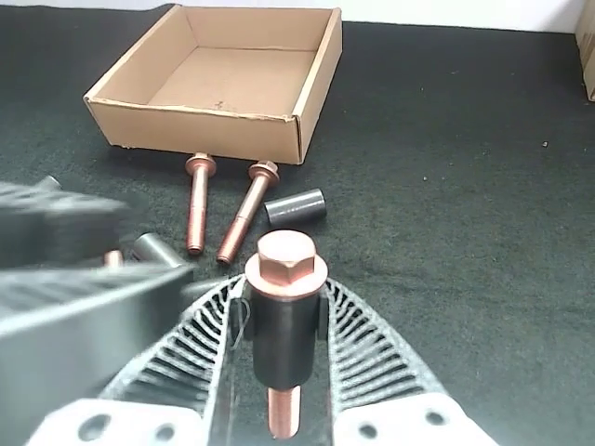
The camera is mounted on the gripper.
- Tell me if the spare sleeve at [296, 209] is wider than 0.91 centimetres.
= yes
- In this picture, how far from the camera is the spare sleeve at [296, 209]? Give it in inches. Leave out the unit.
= 10.2
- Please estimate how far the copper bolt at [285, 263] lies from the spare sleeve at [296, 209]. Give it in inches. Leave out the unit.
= 5.9
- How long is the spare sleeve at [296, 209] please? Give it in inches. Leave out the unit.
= 1.4
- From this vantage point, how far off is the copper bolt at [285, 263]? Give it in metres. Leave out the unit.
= 0.109
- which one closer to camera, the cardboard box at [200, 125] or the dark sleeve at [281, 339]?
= dark sleeve
